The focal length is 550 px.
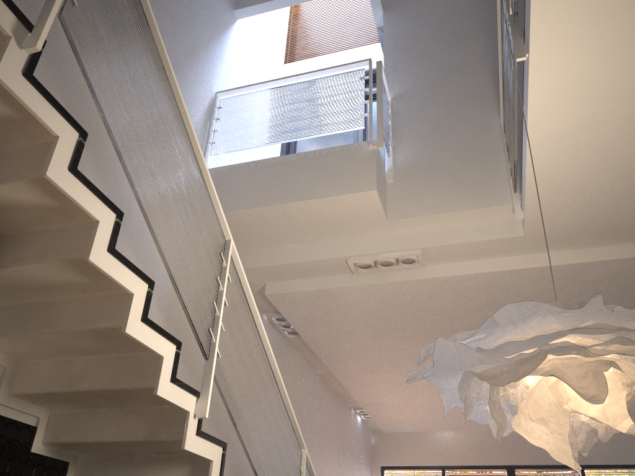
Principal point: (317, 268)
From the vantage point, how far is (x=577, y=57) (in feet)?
9.46

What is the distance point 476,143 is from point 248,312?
2679 mm

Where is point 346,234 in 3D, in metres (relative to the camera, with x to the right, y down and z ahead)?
(0.25, -0.30, 4.84)

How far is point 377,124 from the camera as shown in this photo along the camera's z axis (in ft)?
15.0

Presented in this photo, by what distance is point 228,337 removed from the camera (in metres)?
2.95

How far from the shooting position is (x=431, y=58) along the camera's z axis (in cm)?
539

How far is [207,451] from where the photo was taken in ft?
8.90

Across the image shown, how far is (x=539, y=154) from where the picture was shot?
354cm

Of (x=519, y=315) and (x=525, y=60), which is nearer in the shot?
(x=519, y=315)

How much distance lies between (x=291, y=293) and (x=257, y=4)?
10.6 ft

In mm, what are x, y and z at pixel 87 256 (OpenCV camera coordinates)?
(-859, -42, 2048)

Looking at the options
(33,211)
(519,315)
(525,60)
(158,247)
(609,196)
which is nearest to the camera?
(519,315)

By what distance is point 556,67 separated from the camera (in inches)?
116

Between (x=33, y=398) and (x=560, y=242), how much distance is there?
3.88 m

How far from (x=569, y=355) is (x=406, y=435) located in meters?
8.82

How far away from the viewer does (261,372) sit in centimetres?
332

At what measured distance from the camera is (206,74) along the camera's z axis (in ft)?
17.1

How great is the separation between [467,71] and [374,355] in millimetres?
3284

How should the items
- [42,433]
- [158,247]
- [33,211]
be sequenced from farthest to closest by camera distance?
[42,433]
[158,247]
[33,211]

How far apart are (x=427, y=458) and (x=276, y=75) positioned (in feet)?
23.0

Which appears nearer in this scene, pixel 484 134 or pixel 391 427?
pixel 484 134

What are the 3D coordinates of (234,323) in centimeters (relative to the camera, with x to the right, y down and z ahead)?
(-46, 31, 304)

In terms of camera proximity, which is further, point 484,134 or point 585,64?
point 484,134
